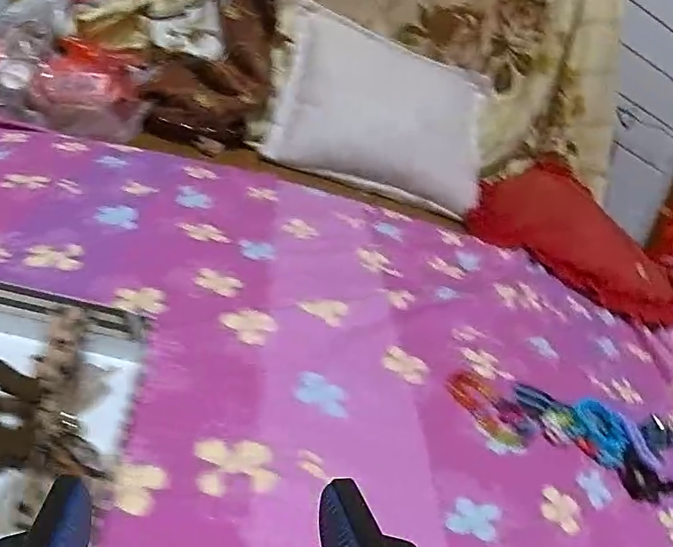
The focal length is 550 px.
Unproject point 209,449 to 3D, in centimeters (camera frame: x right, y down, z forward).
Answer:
(-6.8, 9.6, 28.1)

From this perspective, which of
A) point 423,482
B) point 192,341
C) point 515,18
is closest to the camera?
point 423,482

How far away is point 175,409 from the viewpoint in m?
0.298

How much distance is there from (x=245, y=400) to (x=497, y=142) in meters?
0.953

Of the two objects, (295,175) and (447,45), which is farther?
(447,45)

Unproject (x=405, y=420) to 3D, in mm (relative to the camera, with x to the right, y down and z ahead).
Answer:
(50, 99, 369)

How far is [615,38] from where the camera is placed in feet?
3.237

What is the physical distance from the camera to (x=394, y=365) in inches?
16.72

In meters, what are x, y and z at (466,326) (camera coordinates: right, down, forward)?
(0.130, 0.048, 0.533)

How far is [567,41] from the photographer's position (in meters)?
0.999

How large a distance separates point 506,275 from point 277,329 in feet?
1.301

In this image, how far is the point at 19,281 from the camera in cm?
35.1

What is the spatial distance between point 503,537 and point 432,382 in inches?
5.77

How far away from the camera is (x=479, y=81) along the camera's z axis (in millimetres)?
1119

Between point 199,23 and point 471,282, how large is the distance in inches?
26.05

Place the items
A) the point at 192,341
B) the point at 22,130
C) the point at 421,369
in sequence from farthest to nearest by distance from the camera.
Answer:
the point at 22,130
the point at 421,369
the point at 192,341

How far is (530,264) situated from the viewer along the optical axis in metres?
0.787

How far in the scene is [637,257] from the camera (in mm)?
845

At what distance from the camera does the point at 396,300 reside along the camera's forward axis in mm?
520

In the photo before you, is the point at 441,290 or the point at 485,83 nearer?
the point at 441,290

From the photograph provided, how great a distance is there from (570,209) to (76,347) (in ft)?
2.861

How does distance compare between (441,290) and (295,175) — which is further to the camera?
(295,175)

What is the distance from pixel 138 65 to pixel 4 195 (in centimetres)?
49.0
